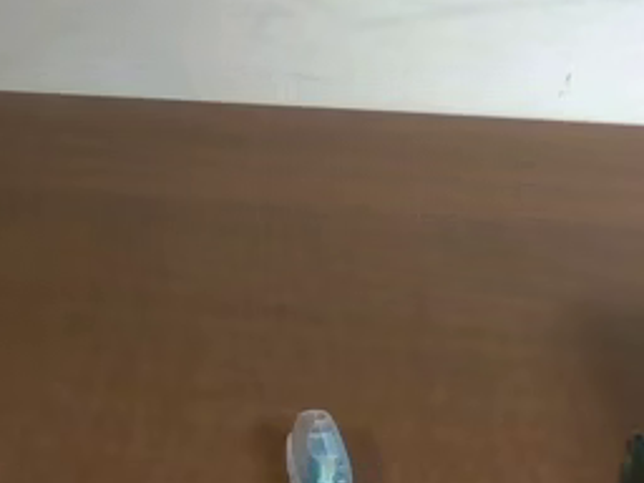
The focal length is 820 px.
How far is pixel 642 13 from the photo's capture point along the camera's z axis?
0.582 meters

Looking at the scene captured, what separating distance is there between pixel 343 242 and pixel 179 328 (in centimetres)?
11.7

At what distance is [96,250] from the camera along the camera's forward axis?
446 millimetres

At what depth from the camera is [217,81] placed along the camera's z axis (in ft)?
2.049

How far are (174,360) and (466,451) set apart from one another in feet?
0.433

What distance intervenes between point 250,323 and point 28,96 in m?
0.341

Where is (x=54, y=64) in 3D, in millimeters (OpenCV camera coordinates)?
(-213, -141, 623)

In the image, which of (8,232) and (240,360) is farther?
(8,232)

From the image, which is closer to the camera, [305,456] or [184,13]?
[305,456]

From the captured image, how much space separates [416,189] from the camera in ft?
1.726

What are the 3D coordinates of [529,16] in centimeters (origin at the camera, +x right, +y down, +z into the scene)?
(14.4, -15.9, 58.6)

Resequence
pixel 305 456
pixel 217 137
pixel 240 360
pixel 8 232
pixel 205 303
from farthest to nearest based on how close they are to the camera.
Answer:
pixel 217 137 > pixel 8 232 > pixel 205 303 > pixel 240 360 > pixel 305 456

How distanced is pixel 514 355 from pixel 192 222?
0.196m

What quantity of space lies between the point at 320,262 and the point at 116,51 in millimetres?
278

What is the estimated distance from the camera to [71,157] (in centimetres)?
54.1

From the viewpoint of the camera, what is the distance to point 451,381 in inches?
14.78

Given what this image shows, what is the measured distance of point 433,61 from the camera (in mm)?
608

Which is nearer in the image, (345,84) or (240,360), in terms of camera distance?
(240,360)

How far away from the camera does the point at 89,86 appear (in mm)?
632

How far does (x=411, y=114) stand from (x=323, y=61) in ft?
0.257

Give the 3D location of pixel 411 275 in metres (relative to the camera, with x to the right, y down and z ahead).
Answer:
(0.046, 0.017, 0.445)

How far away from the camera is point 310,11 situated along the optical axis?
1.941 ft

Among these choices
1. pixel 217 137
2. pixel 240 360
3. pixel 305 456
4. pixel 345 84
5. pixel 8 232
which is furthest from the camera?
pixel 345 84
